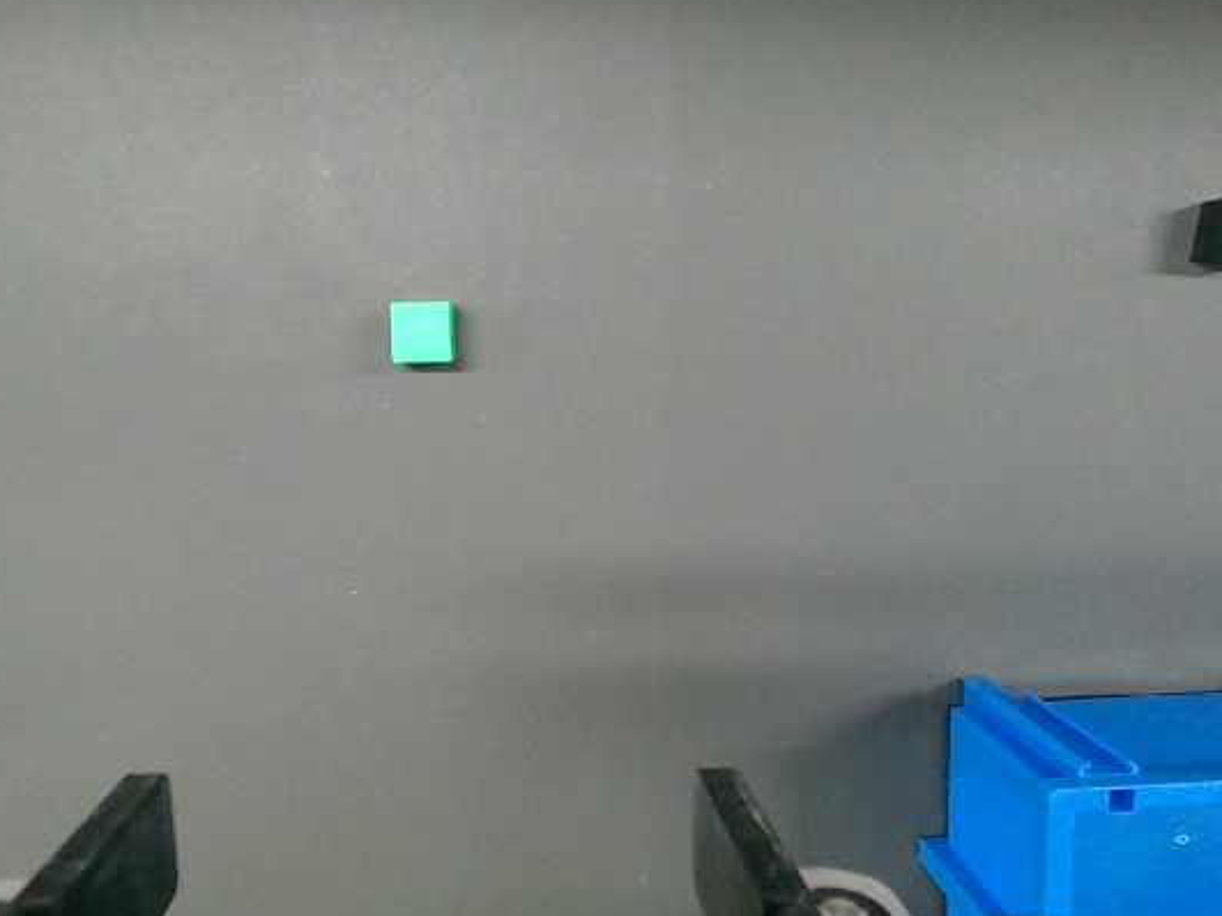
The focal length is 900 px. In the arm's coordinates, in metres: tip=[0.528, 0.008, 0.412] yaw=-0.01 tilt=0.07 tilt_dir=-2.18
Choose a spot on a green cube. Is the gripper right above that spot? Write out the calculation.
Green cube: at (422, 323)
Where the gripper would land: (504, 491)
Error right in the image ≈ -0.047 m
Error up in the image ≈ 0.109 m
Image right, in the arm's axes = (cos(yaw), sin(yaw)) = (cos(-0.01), sin(-0.01)) = (1.000, -0.010)
Image up, in the arm's axes = (-sin(yaw), cos(yaw)) = (0.010, 1.000)
Move = error right × image right + error up × image up = -0.047 × (1.000, -0.010) + 0.109 × (0.010, 1.000) = (-0.046, 0.109) m
Target = tip + move = (0.528, 0.008) + (-0.046, 0.109) = (0.482, 0.117) m
Length of the move = √((-0.046)² + 0.109²) = 0.118 m
Lined up (within 0.02 m)? 0.118 ≥ 0.02, so no
